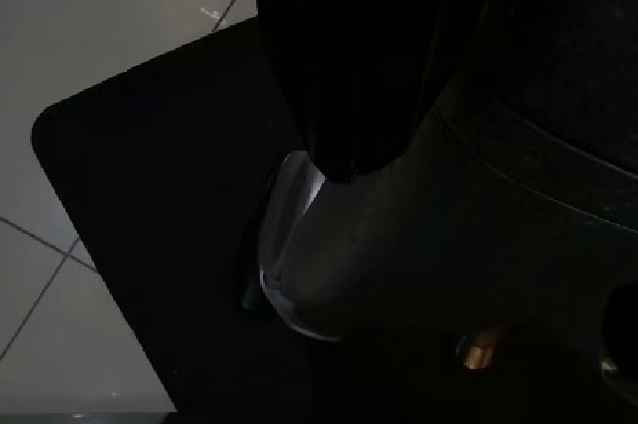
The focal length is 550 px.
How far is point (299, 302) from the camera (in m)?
0.373
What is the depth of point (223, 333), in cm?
58.0
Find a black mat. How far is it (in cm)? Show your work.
Location: (179, 240)
Opposite edges: (137, 66), (278, 406)
Size in the image = sqrt((278 - 137)^2 + (406 - 66)^2) = 368 px
Actual size: about 39.6 cm
Distance = focal length * actual size / size in the image = 550 * 39.6 / 368 = 59.2 cm
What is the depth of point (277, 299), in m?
0.444
